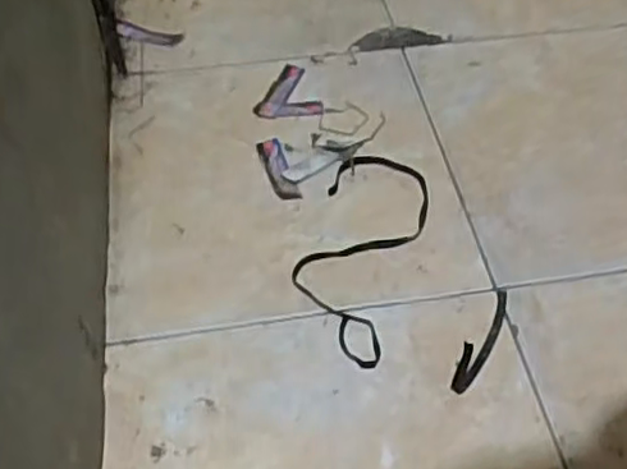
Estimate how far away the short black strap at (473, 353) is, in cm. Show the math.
Endpoints: (507, 293), (453, 393)
Real span ≈ 9.3 cm
Apparent span = √((507 - 453)² + (393 - 293)²) = 114 px
Focal length ≈ 820 px
Depth = focal length × real span / apparent span = 820 × 9.3 / 114 = 66.9 cm
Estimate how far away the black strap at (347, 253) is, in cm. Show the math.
Endpoints: (408, 165), (344, 356)
Real span ≈ 19.1 cm
Apparent span = √((408 - 344)² + (356 - 165)²) = 201 px
Depth = focal length × real span / apparent span = 820 × 19.1 / 201 = 77.9 cm
